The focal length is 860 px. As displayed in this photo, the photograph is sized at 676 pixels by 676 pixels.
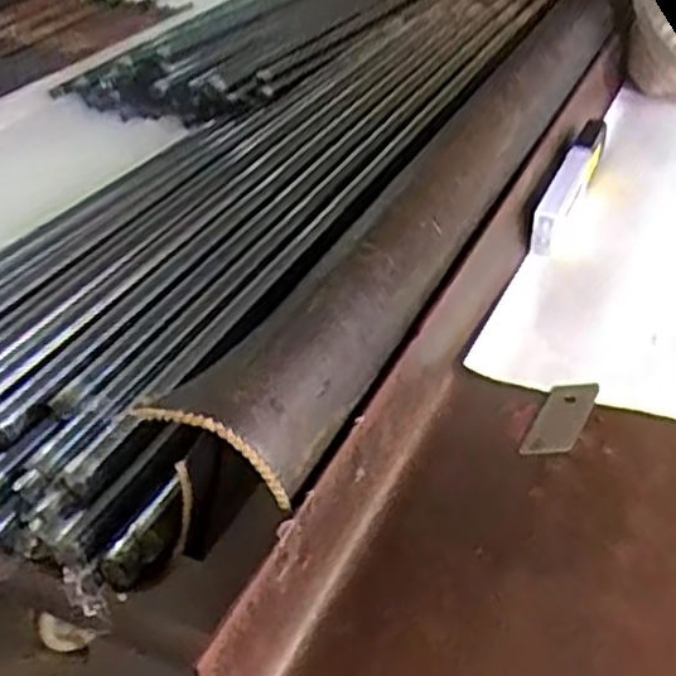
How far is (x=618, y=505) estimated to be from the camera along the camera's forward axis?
12.05 inches

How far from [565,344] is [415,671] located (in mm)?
174

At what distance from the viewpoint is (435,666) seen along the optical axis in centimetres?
26.1

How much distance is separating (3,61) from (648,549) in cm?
63.5

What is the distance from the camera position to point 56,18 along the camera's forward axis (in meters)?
0.763

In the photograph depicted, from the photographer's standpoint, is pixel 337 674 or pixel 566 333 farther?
pixel 566 333

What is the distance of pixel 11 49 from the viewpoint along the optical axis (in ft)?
2.320

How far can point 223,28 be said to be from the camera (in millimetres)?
686

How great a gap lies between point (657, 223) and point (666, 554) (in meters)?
0.225

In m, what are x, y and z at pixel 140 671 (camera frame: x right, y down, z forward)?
(-0.275, 0.465, 1.173)

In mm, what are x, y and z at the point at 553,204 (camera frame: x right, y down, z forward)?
(111, -68, 447)

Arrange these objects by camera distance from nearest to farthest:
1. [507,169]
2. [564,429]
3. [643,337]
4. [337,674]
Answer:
[337,674], [564,429], [643,337], [507,169]

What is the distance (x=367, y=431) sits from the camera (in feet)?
0.972

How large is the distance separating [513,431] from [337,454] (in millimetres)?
90

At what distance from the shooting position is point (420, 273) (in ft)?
1.143

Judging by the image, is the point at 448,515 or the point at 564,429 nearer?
the point at 448,515

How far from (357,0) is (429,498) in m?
0.589

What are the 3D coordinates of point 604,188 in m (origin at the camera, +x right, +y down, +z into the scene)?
(0.151, -0.085, 0.493)

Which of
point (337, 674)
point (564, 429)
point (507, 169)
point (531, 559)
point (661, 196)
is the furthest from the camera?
point (661, 196)

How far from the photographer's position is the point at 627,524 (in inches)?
11.72

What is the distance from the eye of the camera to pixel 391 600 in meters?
0.280

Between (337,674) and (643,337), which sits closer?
(337,674)

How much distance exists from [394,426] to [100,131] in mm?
455
